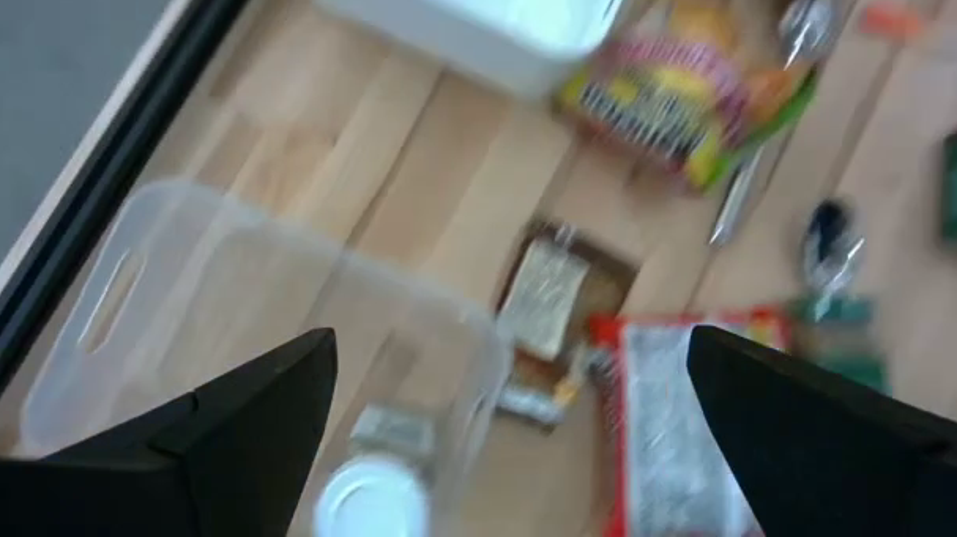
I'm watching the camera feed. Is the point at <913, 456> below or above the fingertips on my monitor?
below
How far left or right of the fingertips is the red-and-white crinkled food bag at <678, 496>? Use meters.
0.107 metres to the right
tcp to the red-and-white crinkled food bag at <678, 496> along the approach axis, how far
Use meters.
about 0.125 metres
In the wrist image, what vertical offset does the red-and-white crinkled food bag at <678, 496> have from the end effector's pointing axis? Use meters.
0.167 metres down
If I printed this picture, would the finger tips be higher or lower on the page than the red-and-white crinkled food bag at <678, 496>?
higher
